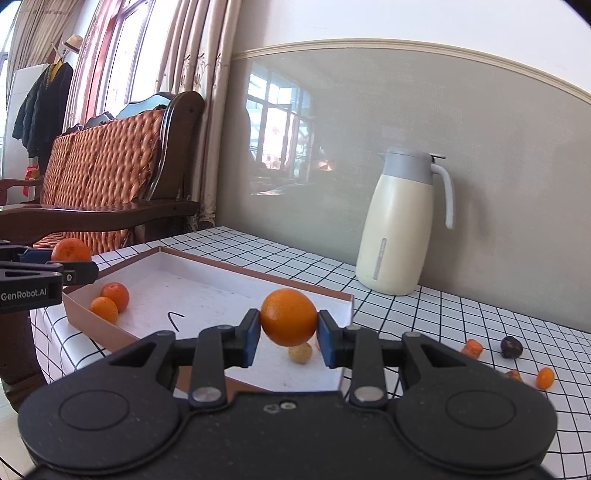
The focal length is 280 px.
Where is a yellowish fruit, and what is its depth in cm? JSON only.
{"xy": [300, 353], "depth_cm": 28.7}
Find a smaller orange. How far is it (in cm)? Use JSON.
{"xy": [288, 316], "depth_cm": 13.6}
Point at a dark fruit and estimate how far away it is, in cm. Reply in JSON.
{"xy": [511, 346], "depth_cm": 29.5}
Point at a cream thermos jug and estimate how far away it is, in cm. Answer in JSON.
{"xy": [399, 225], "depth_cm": 46.4}
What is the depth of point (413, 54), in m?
0.48
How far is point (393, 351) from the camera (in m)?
0.09
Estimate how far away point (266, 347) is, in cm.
31.1
